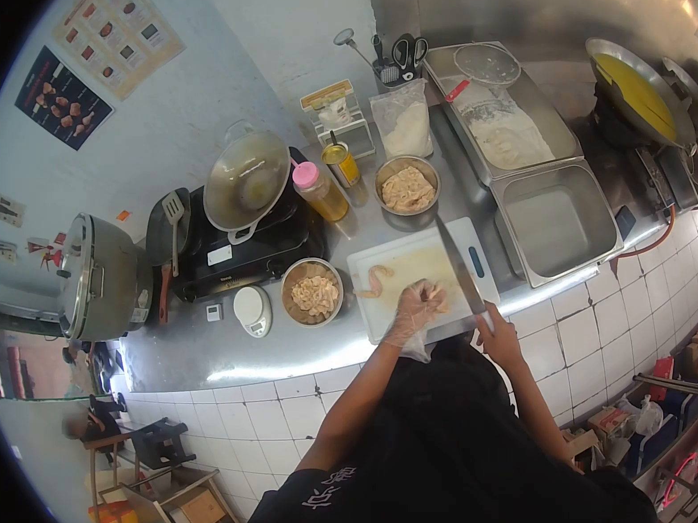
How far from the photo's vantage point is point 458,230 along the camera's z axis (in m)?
0.660

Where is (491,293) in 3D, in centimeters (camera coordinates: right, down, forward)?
(35.2, 8.2, 61.2)

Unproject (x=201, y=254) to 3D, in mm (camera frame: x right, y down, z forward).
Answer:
(-473, -19, 782)

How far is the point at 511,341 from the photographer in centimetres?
45.8

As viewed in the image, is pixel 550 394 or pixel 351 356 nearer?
pixel 351 356

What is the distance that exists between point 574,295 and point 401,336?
1420mm

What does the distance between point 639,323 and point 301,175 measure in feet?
6.956

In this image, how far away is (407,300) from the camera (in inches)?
20.82

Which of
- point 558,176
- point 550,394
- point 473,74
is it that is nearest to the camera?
point 558,176

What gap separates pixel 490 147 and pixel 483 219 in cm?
22.7

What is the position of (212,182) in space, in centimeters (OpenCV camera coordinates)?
(-39.0, -21.8, 67.7)

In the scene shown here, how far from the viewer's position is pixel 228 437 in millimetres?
1688

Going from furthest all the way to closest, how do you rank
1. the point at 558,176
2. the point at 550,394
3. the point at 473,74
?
the point at 550,394, the point at 473,74, the point at 558,176

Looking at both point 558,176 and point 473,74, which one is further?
point 473,74

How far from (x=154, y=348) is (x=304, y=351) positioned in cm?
74.1

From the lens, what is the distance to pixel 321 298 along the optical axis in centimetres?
70.7

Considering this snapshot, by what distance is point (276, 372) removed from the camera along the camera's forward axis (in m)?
0.737

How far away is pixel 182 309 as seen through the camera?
0.943m

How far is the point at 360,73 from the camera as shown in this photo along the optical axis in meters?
0.598

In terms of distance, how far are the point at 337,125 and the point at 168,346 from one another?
1001 mm

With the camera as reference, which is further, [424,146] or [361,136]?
[361,136]

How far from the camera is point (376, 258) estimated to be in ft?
2.283

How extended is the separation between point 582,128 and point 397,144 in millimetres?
791
